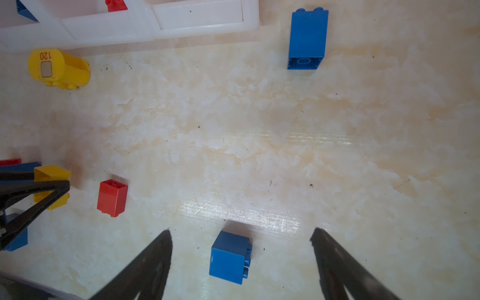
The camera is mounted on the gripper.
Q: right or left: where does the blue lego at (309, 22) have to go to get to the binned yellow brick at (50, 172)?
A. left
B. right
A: A
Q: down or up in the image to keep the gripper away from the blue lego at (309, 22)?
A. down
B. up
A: A
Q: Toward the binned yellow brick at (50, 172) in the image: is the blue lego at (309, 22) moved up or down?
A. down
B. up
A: A
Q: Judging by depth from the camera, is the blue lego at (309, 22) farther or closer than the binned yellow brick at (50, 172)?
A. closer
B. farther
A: A
